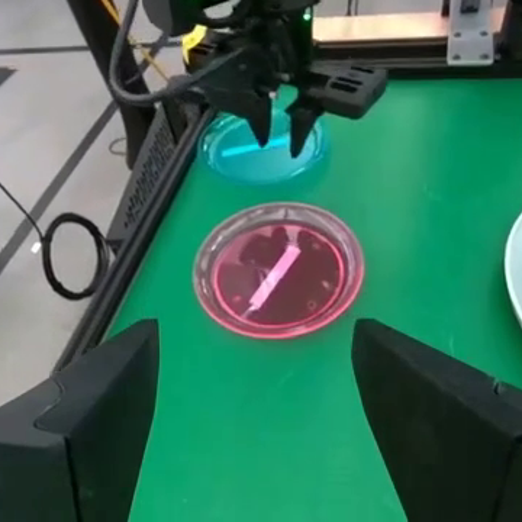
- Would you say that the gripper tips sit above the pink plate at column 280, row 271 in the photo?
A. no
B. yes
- A
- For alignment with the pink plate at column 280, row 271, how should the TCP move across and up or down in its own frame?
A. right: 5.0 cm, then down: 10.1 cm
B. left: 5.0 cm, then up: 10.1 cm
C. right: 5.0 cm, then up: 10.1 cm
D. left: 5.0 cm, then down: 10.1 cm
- A
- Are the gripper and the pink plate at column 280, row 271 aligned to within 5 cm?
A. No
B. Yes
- A
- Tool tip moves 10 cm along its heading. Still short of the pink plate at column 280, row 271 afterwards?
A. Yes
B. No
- A
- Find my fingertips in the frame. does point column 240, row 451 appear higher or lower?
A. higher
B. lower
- B
